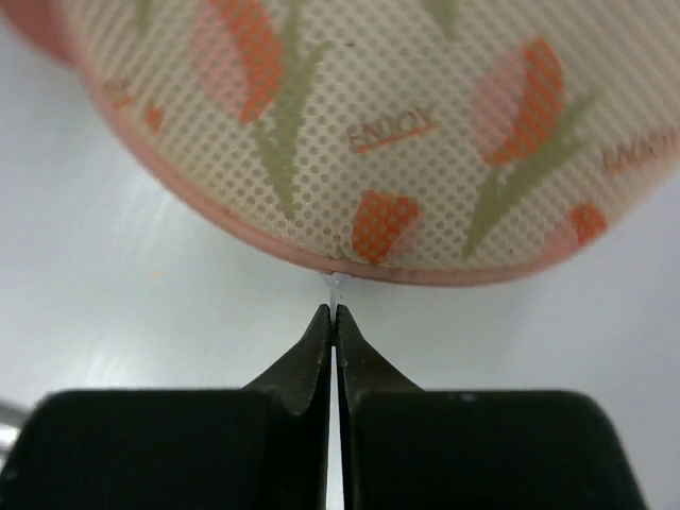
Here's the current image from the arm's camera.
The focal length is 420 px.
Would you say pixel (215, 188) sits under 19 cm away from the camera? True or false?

True

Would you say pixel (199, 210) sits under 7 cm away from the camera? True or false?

False

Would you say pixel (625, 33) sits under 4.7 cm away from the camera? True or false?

False

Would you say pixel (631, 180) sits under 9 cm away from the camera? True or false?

False

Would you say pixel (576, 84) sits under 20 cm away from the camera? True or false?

True

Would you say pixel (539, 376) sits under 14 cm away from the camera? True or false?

False

